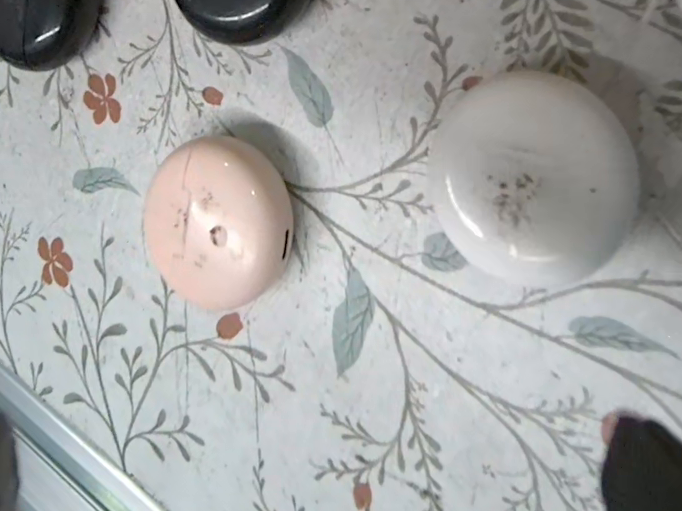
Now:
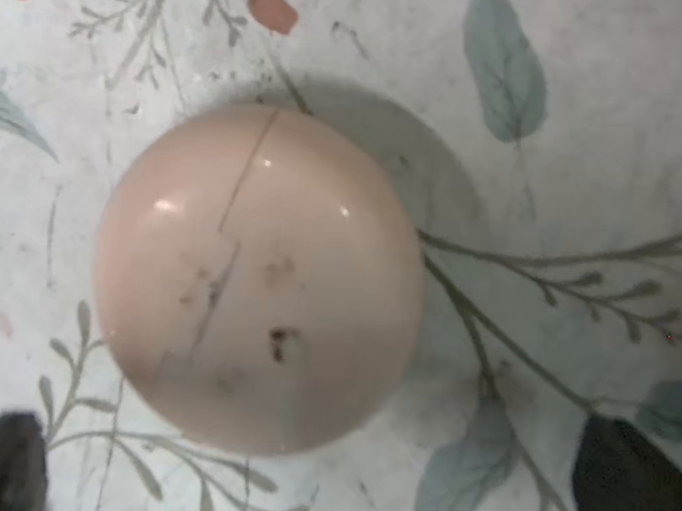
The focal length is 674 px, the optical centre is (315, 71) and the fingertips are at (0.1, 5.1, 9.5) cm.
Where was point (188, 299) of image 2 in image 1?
[176, 225]
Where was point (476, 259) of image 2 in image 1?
[324, 192]
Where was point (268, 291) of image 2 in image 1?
[205, 211]
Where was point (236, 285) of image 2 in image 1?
[193, 212]
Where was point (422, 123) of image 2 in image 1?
[283, 129]
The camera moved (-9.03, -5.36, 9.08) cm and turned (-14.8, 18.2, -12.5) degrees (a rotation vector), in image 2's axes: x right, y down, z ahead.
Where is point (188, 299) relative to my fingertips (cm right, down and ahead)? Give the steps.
In image 1: (176, 225)
Lens distortion: small
Without the rotation = (176, 225) rotated by (14.8, -18.2, 12.5) degrees = (-81, -6)
Shift in y = -6 - 299 = -305 px
Pixels from centre = -6 - 71 = -77 px
Depth = (focal length · move down - pixels from centre · move ahead) / shift = (674 · (-5.36) - (-77) · 9.08) / (-305) = (-3612.64 - (-699.16)) / (-305) = -2913.48 / (-305) = 9.6 cm
Right of the camera ≈ -1.8 cm
Down from the camera ≈ 3.0 cm
Offset = (right, down, depth) - fingertips = (-1.8, 3.0, 9.6) - (0.1, 5.1, 9.5) = (-1.9, -2.1, 0.1) cm
Would the fingertips close on that exact spot? no
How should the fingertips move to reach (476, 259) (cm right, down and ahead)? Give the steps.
In image 1: (324, 192)
Lens distortion: small
Without the rotation = (324, 192) rotated by (14.8, -18.2, 12.5) degrees = (97, -7)
Shift in x = 97 - 476 = -379 px
Pixels from centre = 97 - 315 = -218 px
Depth = (focal length · move right - pixels from centre · move ahead) / shift = (674 · (-9.03) - (-218) · 9.08) / (-379) = (-6086.22 - (-1979.44)) / (-379) = -4106.78 / (-379) = 10.8 cm
Right of the camera ≈ 2.6 cm
Down from the camera ≈ 2.8 cm
Offset = (right, down, depth) - fingertips = (2.6, 2.8, 10.8) - (0.1, 5.1, 9.5) = (2.5, -2.3, 1.3) cm
Would the fingertips close on that exact spot? no
